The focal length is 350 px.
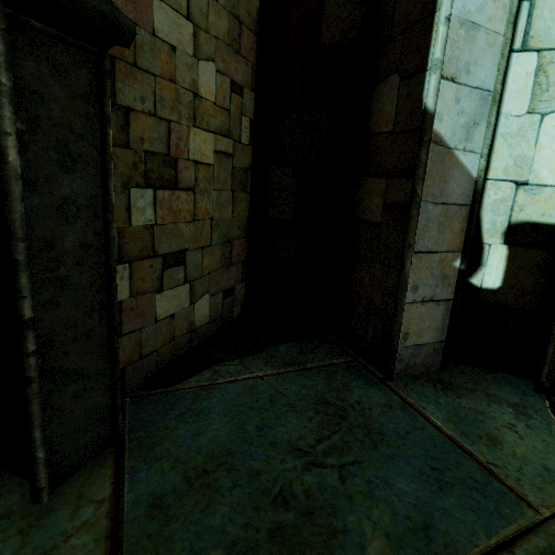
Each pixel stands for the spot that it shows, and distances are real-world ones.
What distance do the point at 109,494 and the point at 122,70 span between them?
279 centimetres

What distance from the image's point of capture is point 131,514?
2101 millimetres

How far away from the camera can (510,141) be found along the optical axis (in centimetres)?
340

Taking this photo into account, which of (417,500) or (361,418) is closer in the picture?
(417,500)

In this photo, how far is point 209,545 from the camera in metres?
1.93

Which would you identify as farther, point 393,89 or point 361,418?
point 393,89

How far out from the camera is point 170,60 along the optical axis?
297cm

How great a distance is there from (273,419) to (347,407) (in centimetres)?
70

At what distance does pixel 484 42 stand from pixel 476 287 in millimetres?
2421

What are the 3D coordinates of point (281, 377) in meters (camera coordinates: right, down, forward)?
(0.06, 1.01, 3.58)

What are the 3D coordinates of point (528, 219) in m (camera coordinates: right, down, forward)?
(2.65, -0.61, 3.48)

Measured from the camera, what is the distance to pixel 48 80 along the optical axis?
5.89 feet

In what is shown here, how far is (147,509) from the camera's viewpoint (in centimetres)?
214

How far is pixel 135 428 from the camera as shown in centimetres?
280

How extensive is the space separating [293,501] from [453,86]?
351 centimetres

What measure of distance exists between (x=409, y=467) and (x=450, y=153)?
271cm

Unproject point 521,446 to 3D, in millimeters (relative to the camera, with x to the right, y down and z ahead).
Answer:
(1985, 1374, 2722)

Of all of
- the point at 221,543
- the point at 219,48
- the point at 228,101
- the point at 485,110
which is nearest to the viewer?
the point at 221,543

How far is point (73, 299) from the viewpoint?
2130 millimetres

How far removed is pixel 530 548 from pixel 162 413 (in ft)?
8.60

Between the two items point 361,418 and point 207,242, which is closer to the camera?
point 361,418

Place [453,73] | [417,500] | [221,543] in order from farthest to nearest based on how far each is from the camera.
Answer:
[453,73]
[417,500]
[221,543]

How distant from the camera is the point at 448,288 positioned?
11.9 feet
